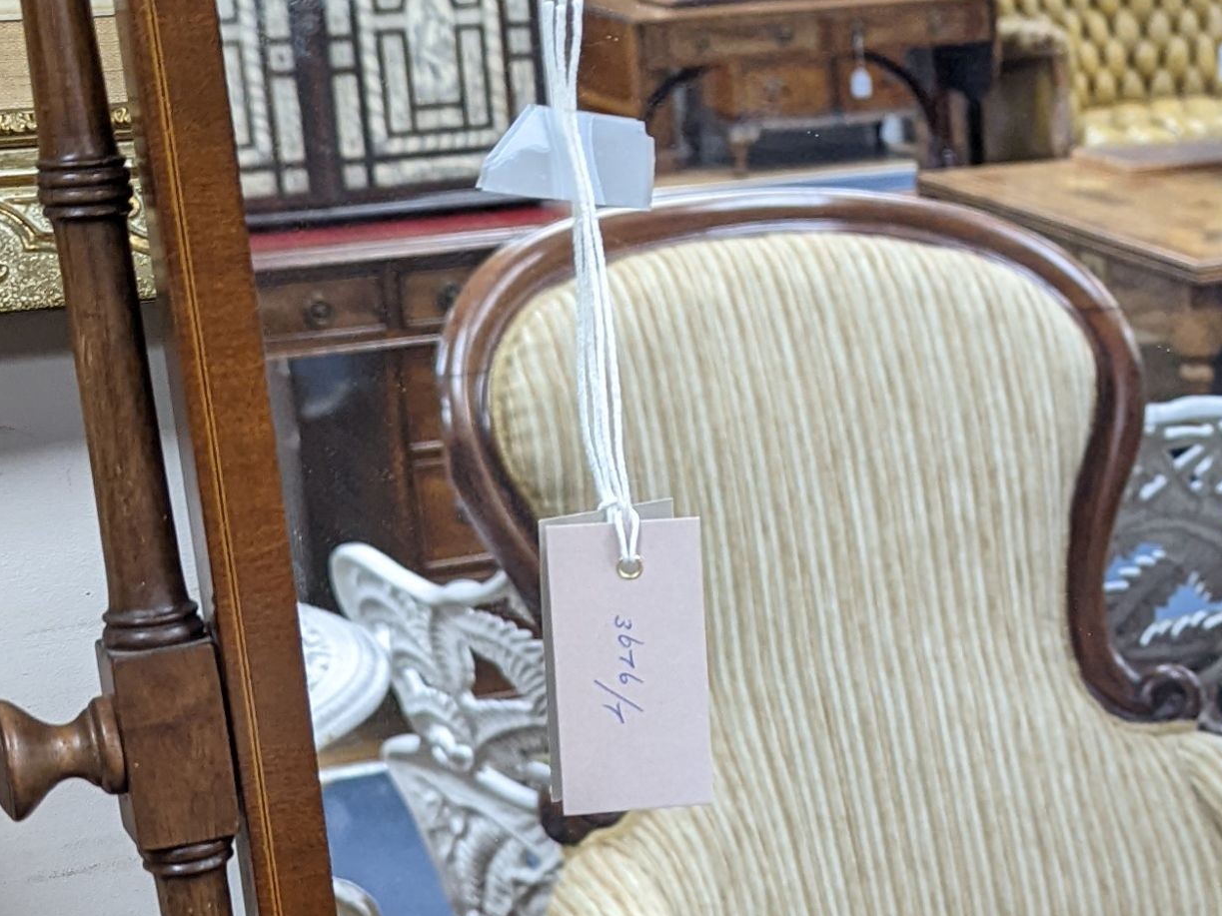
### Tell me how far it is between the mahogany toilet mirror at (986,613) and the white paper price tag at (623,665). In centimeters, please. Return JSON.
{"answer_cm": 10.7}

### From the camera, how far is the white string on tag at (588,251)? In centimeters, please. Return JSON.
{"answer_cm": 81.7}

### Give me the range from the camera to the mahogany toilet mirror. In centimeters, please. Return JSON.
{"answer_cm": 91.2}

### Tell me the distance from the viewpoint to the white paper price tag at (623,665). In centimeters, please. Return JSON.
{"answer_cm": 84.9}

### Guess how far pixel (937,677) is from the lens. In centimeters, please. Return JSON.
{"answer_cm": 90.9}

